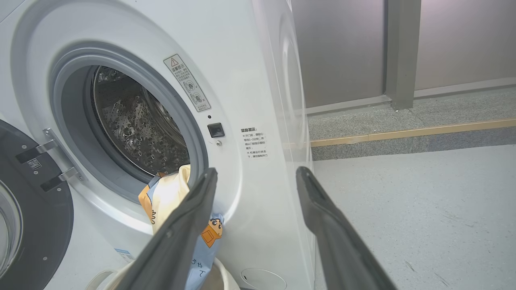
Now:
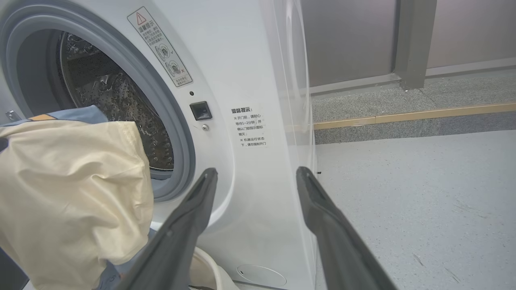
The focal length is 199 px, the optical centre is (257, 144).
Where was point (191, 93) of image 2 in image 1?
[209, 117]
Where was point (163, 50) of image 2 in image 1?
[190, 84]
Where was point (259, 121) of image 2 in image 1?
[262, 138]
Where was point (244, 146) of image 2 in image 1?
[250, 157]
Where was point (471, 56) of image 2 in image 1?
[456, 78]
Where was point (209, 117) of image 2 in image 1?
[222, 134]
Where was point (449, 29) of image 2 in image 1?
[432, 55]
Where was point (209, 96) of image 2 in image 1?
[223, 118]
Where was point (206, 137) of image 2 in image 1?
[219, 150]
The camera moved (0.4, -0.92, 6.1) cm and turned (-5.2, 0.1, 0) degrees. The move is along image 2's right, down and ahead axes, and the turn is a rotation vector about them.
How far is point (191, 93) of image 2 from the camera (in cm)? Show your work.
Same point in image 1: (209, 117)
Lens distortion: small
With the camera's turn undone = (209, 117) rotated by (5.2, -0.1, 0) degrees = (208, 98)
Disparity in x = 208 - 191 = 17 px
Pixels from centre = 208 - 257 = -49 px
Depth = (focal length × move right - pixels from centre × move ahead) / disparity = (199 × 0.4 - (-49) × 6.1) / 17 = (79.6 - (-298.9)) / 17 = 378.5 / 17 = 22.3 cm
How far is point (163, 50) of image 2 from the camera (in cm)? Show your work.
Same point in image 1: (190, 84)
Lens distortion: small
With the camera's turn undone = (190, 84) rotated by (5.2, -0.1, 0) degrees = (187, 64)
Disparity in x = 187 - 163 = 24 px
Pixels from centre = 187 - 257 = -70 px
Depth = (focal length × move right - pixels from centre × move ahead) / disparity = (199 × 0.4 - (-70) × 6.1) / 24 = (79.6 - (-427)) / 24 = 506.6 / 24 = 21.1 cm
